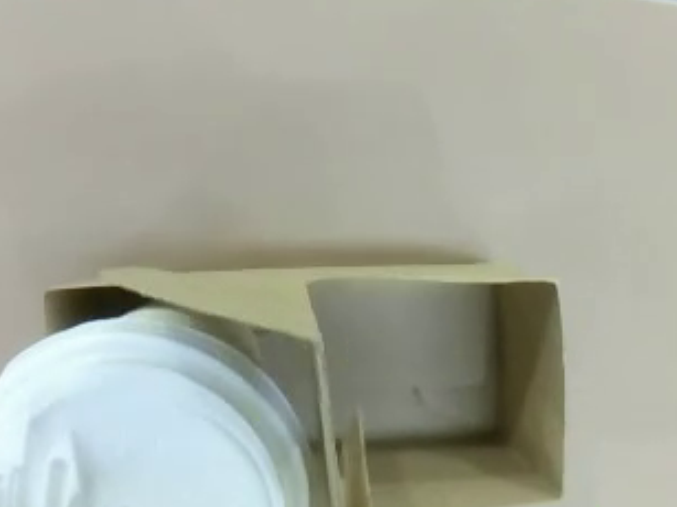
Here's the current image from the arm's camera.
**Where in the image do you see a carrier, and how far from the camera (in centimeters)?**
x=424, y=356, 36.9cm

